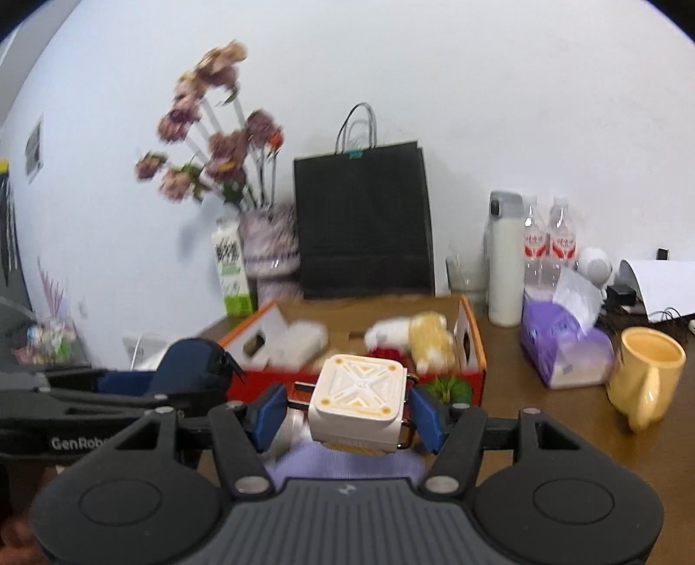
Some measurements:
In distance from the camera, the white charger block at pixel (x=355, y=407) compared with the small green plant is closer.
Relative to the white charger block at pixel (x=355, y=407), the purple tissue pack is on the right in the image.
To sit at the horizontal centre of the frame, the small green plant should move left.
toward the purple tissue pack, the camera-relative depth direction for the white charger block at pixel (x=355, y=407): farther
